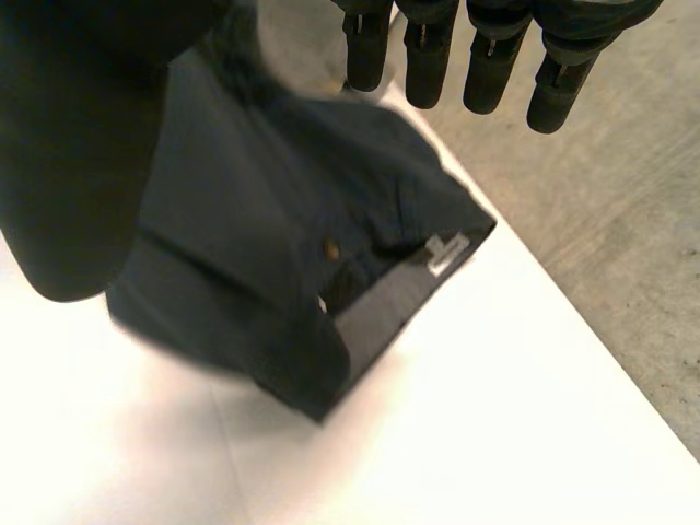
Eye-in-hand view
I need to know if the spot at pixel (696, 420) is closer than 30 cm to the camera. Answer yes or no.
No
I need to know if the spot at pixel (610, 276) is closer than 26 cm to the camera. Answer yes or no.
No
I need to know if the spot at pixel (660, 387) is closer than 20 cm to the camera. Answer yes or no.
No
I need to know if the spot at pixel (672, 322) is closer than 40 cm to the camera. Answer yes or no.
No
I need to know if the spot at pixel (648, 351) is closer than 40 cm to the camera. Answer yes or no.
No
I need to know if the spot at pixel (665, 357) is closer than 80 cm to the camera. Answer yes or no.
Yes
